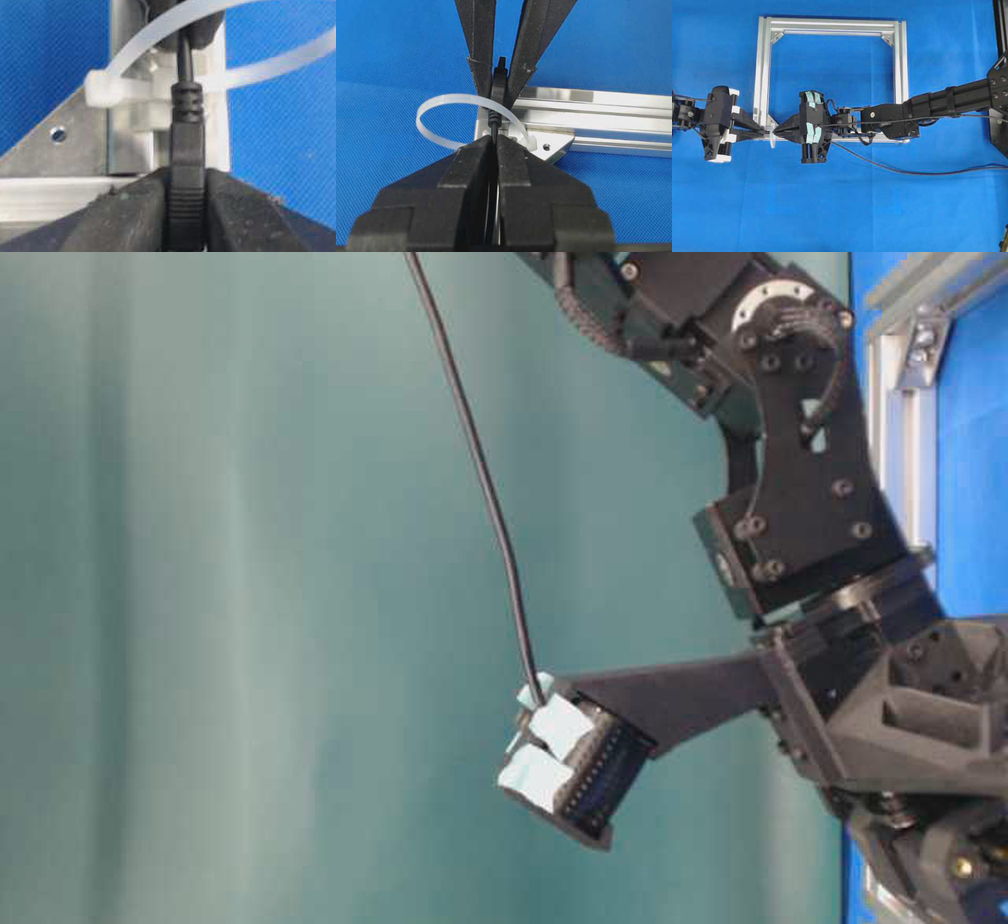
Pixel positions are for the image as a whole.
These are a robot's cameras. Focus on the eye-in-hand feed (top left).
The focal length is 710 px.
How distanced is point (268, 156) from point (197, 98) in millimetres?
45

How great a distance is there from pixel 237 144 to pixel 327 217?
0.03 metres

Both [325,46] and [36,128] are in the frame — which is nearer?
[325,46]

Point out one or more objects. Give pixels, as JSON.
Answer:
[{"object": "wire", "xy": [186, 137]}]

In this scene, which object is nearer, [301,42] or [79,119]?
[79,119]

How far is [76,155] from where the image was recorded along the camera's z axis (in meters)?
0.17

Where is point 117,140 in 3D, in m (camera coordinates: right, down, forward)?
(-0.012, 0.003, 0.166)

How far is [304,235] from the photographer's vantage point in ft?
0.31

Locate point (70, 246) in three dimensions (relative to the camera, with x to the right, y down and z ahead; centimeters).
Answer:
(-1.3, 1.6, 9.1)

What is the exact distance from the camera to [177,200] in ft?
0.48

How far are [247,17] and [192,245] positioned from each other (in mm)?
86

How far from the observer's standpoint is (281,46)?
207mm

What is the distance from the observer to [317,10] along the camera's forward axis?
211mm

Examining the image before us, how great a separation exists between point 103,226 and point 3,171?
74 millimetres

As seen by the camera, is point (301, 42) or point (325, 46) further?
point (301, 42)

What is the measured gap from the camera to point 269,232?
98 mm

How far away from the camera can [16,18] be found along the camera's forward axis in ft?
0.68

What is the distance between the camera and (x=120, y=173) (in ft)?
0.54
